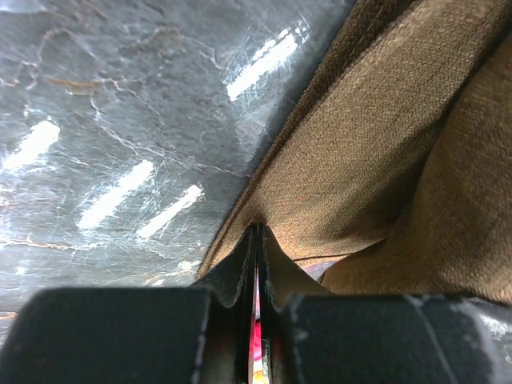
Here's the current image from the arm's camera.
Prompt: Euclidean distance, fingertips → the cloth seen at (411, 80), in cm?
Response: 9.1 cm.

